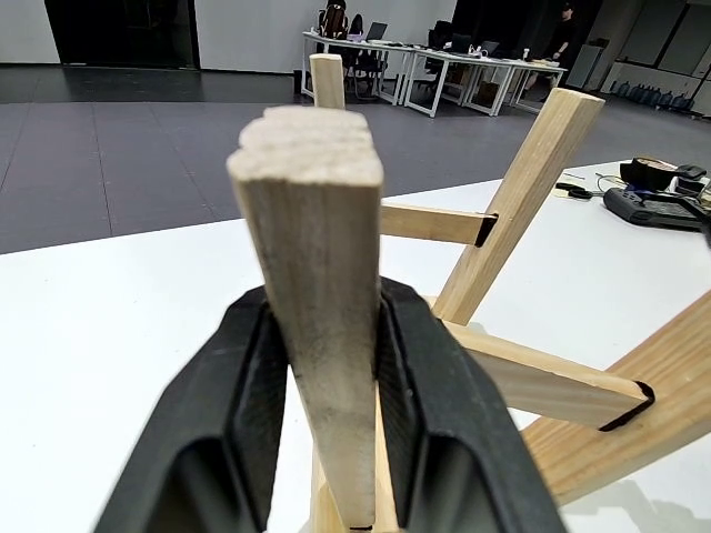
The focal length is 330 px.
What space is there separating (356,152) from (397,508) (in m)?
0.070

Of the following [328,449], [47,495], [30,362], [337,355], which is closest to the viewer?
[337,355]

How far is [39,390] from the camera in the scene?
0.816 ft

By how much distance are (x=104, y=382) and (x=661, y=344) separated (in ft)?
1.136

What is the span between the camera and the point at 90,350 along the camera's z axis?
28.3 centimetres

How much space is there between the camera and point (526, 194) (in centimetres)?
21.8

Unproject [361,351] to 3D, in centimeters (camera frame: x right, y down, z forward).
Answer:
(0.2, 1.7, 7.8)

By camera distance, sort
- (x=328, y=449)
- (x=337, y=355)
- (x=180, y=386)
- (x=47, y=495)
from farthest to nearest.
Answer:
(x=47, y=495) → (x=328, y=449) → (x=337, y=355) → (x=180, y=386)

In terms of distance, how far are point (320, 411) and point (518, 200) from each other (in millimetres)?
196

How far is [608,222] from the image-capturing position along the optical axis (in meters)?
0.652

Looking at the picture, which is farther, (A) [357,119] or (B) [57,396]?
(B) [57,396]

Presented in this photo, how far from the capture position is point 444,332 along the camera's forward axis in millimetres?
67

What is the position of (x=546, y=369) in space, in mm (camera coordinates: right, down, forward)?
(75, 35, 130)

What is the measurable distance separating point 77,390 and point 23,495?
0.075 metres

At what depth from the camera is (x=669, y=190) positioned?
0.715m

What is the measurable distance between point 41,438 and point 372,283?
285mm

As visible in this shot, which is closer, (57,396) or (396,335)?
(396,335)

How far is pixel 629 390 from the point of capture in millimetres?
135

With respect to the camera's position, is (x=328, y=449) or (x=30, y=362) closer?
(x=328, y=449)

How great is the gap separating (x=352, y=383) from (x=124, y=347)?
284 millimetres

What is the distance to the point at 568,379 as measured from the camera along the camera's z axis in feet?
0.428

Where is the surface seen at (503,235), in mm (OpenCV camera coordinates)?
(106, -30, 234)

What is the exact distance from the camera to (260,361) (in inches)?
2.51
